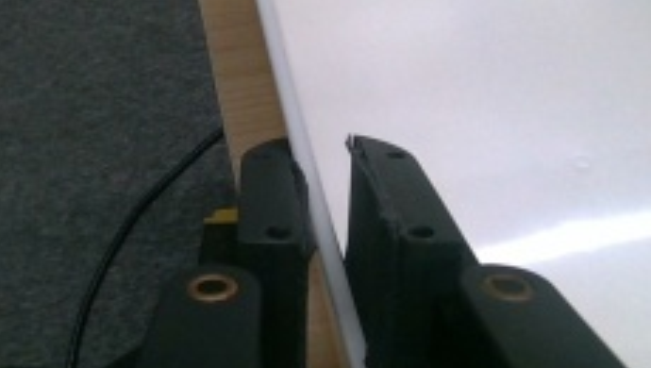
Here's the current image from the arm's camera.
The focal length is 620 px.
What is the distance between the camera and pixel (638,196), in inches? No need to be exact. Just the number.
8
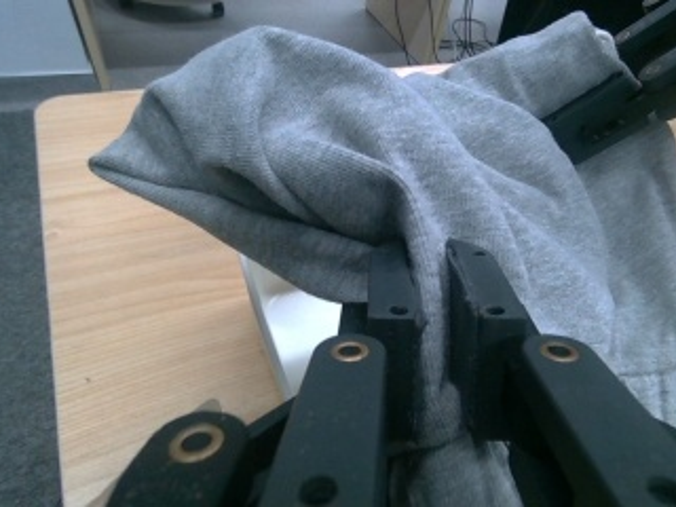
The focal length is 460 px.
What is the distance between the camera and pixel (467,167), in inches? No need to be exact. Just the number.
4
